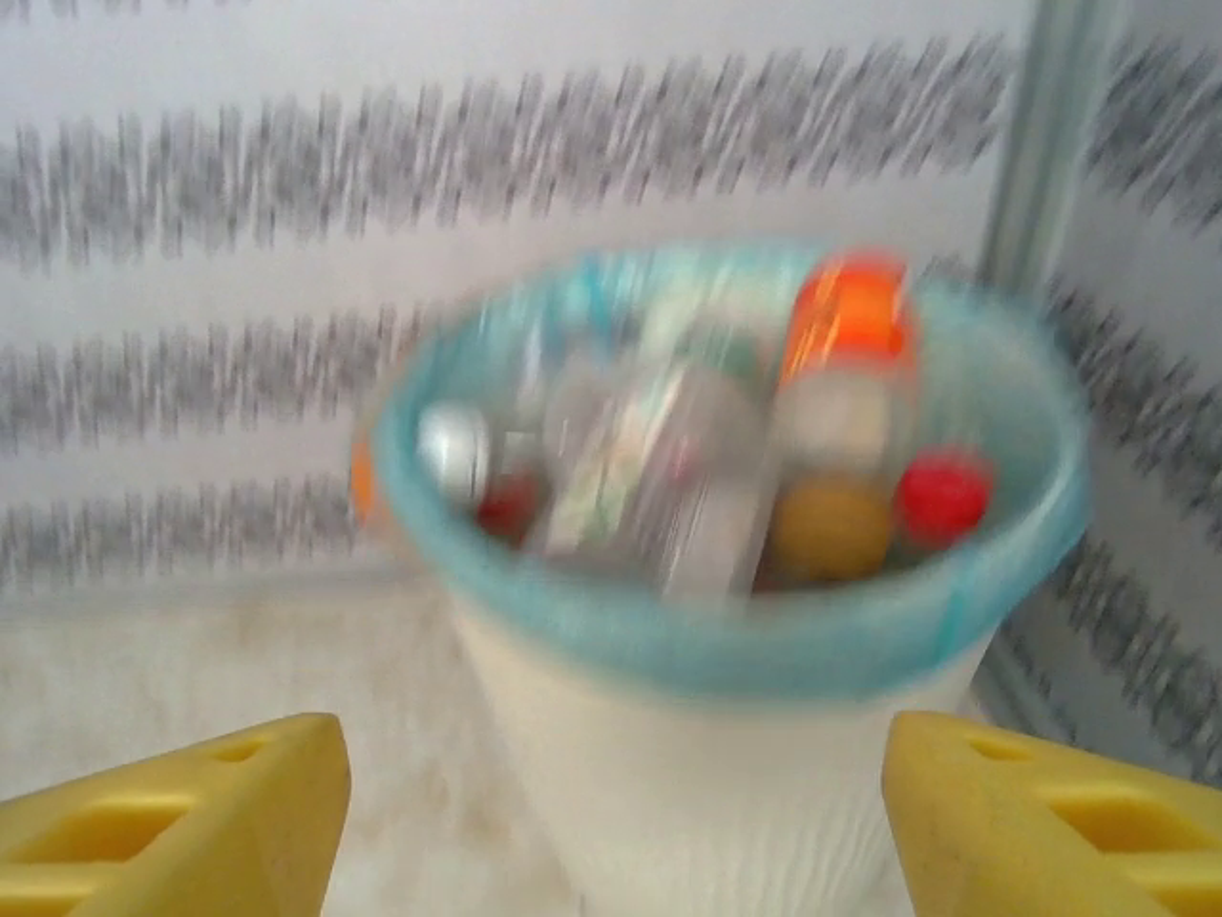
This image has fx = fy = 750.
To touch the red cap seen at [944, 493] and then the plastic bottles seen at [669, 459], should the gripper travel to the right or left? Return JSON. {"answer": "left"}
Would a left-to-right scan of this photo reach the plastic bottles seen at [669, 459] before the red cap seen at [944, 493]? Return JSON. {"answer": "yes"}
